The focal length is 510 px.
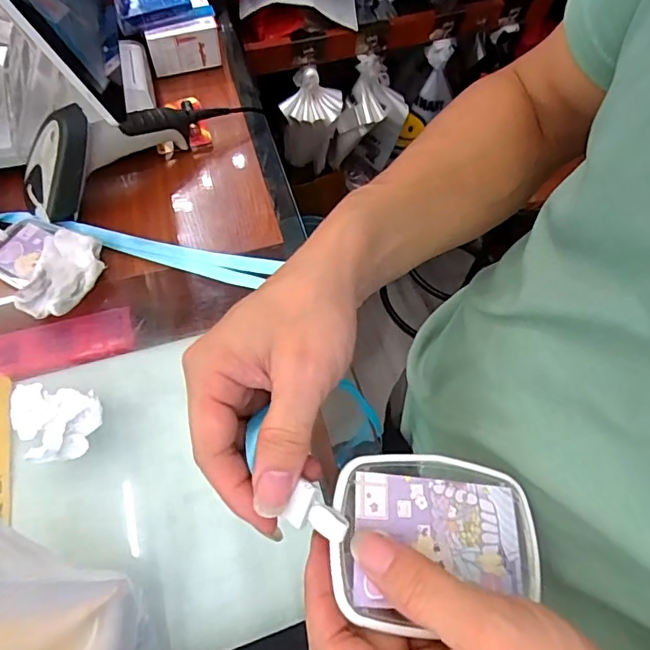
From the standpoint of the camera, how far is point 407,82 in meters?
1.493

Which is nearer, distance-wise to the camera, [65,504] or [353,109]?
[65,504]

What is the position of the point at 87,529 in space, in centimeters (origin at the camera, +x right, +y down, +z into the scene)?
(-18.3, 15.5, 41.4)

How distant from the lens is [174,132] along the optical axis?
0.543 m

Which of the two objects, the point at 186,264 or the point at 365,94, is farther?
the point at 365,94

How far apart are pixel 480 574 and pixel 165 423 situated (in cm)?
30.6

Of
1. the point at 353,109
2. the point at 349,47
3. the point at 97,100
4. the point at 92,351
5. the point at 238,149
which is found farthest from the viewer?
the point at 353,109

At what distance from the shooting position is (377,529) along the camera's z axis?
24.7 cm

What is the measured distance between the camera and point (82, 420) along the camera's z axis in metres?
0.429

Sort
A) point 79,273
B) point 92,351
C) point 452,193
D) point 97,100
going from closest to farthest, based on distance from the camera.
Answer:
point 452,193, point 97,100, point 79,273, point 92,351

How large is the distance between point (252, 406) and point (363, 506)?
73 millimetres

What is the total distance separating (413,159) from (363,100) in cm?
84.5

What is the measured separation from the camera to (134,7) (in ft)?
1.872

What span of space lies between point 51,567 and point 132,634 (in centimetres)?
9.7

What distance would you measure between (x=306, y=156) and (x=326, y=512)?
1.018 meters

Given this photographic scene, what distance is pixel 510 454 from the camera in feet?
0.919

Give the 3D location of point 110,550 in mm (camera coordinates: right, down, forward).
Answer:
(-165, 171, 416)

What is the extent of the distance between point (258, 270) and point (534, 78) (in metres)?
0.297

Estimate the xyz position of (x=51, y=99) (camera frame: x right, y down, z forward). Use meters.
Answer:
(-0.319, -0.264, 0.571)

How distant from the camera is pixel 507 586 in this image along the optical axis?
25.6 centimetres

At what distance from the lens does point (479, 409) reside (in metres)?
0.302

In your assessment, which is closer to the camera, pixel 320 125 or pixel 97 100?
pixel 97 100

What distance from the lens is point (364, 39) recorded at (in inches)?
37.87
